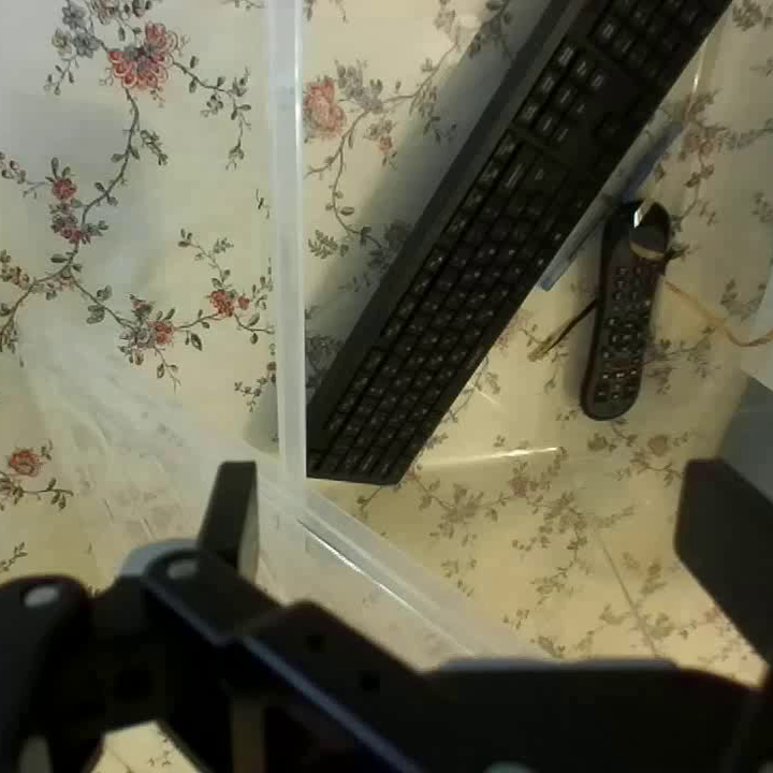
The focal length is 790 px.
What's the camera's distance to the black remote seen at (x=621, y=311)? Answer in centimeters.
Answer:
Roughly 62.5 centimeters.
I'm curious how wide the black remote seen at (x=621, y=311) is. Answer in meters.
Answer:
I'd put it at 0.050 meters.
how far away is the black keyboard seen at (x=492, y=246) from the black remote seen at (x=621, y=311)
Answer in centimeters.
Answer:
About 13.0 centimeters apart.
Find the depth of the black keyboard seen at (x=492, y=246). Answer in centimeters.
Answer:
That's 57.6 centimeters.
